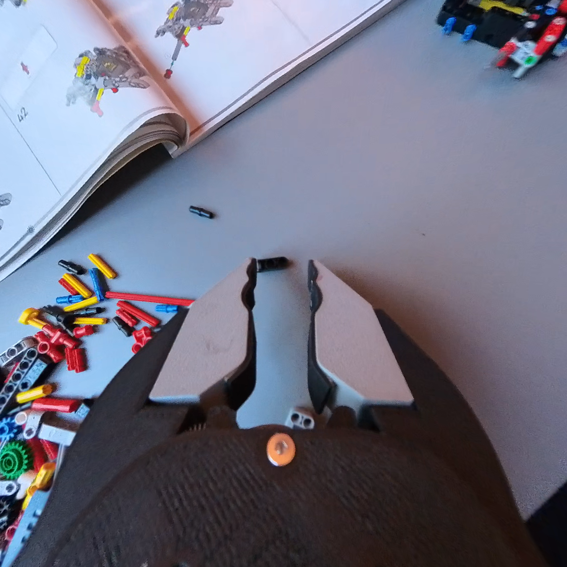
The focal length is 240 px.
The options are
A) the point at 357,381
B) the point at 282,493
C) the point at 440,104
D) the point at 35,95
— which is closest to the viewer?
the point at 282,493

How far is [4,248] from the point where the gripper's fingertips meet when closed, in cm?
19.4

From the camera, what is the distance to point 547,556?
0.503 feet

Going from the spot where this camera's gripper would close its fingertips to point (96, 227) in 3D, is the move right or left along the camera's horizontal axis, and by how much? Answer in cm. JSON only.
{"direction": "left", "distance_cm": 13.6}

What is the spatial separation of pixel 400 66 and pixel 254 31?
0.387 feet

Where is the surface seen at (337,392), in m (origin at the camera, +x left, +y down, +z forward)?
(-0.015, 0.031, 0.068)

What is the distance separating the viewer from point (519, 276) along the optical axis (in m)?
0.165

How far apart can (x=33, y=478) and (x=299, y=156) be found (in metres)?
0.273

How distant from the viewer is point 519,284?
16.4cm

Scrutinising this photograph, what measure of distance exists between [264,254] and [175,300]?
0.069 meters

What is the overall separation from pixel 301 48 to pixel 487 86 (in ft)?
0.483

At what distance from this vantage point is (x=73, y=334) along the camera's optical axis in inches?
6.22

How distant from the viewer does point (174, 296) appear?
16.6 cm

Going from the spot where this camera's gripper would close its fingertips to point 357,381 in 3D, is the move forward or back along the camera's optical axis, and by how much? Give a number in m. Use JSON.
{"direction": "back", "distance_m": 0.085}

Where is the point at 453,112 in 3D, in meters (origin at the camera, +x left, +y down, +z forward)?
(-0.130, -0.131, 0.182)

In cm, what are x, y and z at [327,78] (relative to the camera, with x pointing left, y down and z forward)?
(-3.5, -16.2, 18.8)

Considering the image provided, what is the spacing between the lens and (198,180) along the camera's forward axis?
17.7 centimetres

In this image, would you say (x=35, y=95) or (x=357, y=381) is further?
(x=35, y=95)

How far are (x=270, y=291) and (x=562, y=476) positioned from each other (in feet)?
0.709

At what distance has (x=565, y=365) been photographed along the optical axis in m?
0.157

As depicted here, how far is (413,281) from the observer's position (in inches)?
6.53

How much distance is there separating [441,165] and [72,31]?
26.2 centimetres

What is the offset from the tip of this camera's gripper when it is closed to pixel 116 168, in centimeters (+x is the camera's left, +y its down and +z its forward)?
(10.9, -6.1, 0.4)

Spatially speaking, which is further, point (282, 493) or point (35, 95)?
point (35, 95)

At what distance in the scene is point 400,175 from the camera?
0.176 metres

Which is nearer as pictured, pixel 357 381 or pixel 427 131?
pixel 357 381

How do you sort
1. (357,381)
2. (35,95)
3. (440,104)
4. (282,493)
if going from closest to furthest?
1. (282,493)
2. (357,381)
3. (35,95)
4. (440,104)
